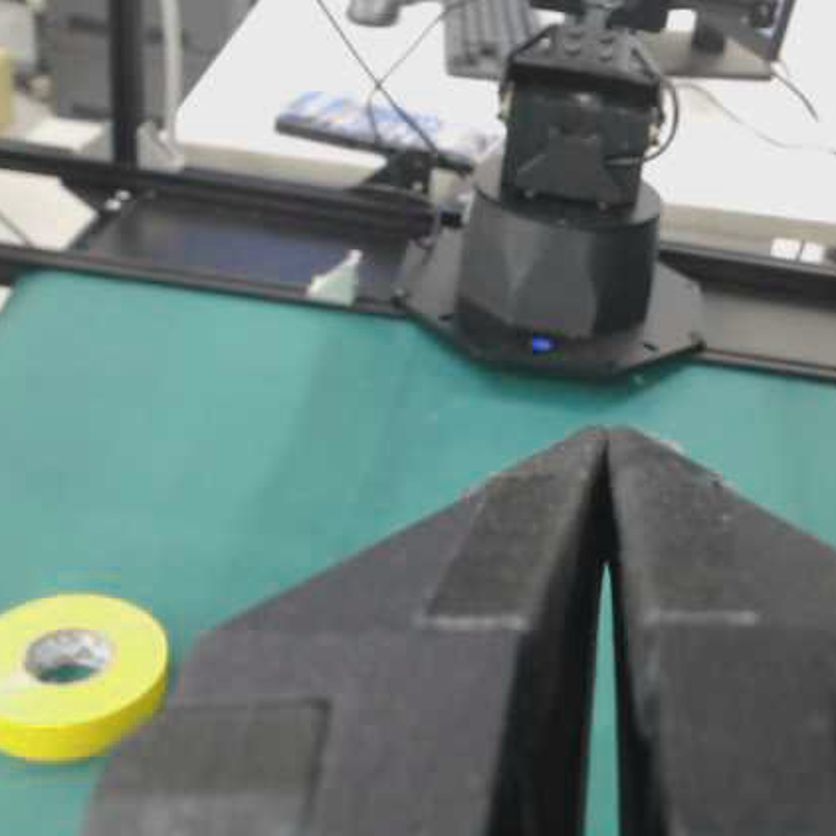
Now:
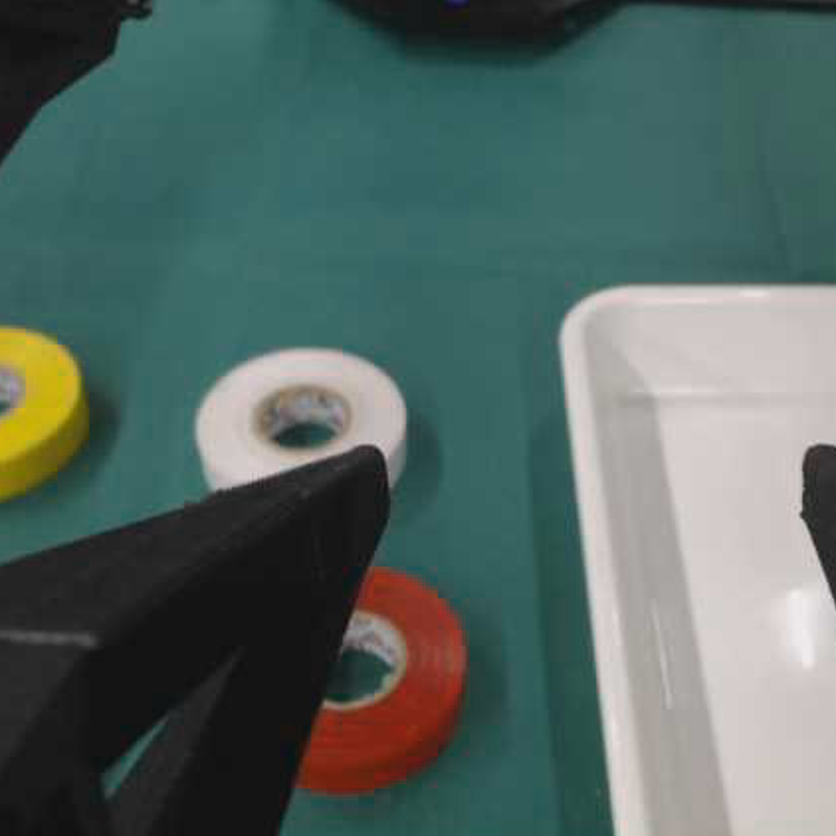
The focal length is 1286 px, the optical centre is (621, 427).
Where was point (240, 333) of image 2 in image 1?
hidden
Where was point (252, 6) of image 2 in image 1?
[356, 336]
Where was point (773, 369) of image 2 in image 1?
hidden
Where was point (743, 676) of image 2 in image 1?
out of view
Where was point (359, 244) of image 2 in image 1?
hidden
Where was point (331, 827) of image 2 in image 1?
out of view
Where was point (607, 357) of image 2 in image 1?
hidden
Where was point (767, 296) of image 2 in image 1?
hidden
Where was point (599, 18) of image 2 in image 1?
[665, 376]
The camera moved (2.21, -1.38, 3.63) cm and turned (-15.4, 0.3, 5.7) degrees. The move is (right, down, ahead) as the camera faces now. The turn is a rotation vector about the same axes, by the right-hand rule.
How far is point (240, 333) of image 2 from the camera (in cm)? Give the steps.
Same point in image 1: hidden, so can't triangulate
Depth ≈ 52.6 cm
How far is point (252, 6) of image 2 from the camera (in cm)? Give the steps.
Same point in image 1: (356, 336)
Lens distortion: small
Corrected for the turn = (356, 336) rotated by (15.4, -0.3, -5.7) degrees = (308, 3)
Shift in x = 308 − 252 = 56 px
Pixels from centre = 308 − 621 = -313 px
Depth = (focal length × move right − pixels from centre × move ahead) / shift = (1286 × 2.21 − (-313) × 3.63) / 56 = (2842.06 − (-1136.19)) / 56 = 3978.25 / 56 = 71.0 cm
